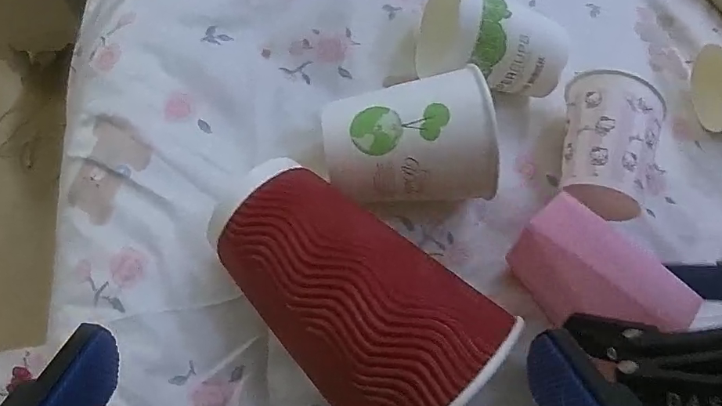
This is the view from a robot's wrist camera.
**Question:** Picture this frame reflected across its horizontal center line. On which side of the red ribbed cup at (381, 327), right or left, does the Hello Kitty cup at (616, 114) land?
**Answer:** Right

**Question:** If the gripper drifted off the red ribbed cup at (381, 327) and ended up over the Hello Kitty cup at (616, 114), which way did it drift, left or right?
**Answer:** Right

